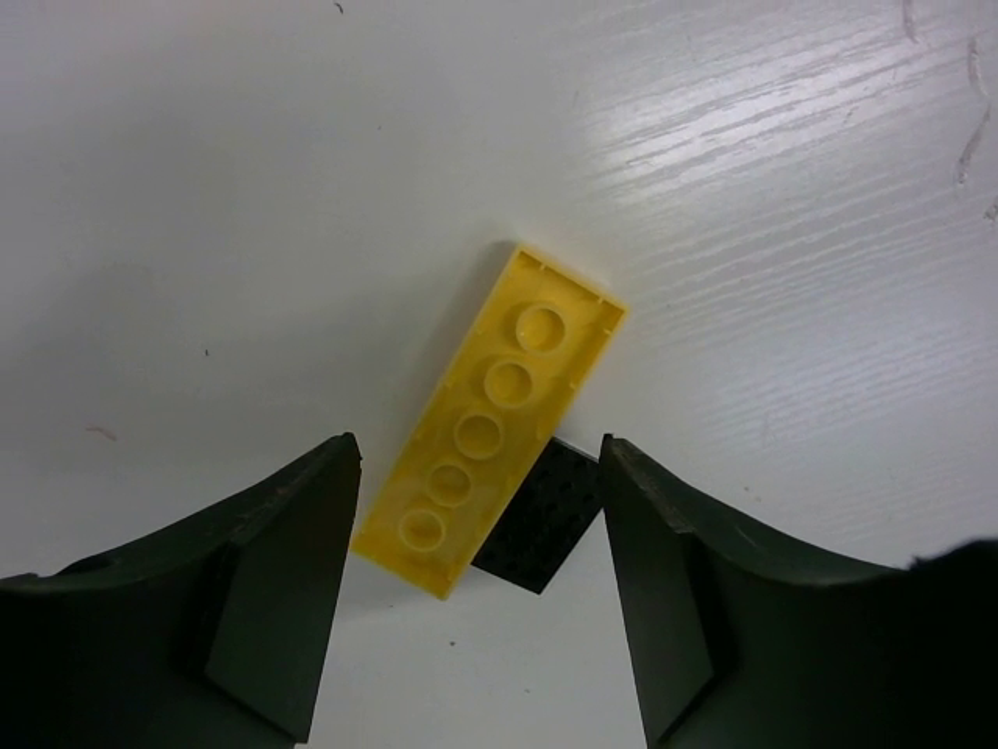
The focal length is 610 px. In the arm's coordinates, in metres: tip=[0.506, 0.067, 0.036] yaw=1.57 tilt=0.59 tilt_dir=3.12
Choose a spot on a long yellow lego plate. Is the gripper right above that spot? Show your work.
Long yellow lego plate: pixel (491, 418)
Where the gripper would land: (478, 438)
Error right in the image ~ 0.004 m
Error up in the image ~ 0.006 m
Image right, in the arm's axes = (cos(yaw), sin(yaw)) = (cos(1.57), sin(1.57)) = (0.001, 1.000)
Image up, in the arm's axes = (-sin(yaw), cos(yaw)) = (-1.000, 0.001)
Move = error right * image right + error up * image up = 0.004 * (0.001, 1.000) + 0.006 * (-1.000, 0.001) = (-0.006, 0.004) m
Target = tip + move = (0.506, 0.067) + (-0.006, 0.004) = (0.500, 0.071) m
Distance to move = sqrt((-0.006)**2 + 0.004**2) = 0.007 m
Lined up (within 0.02 m)? 0.007 < 0.02, so yes
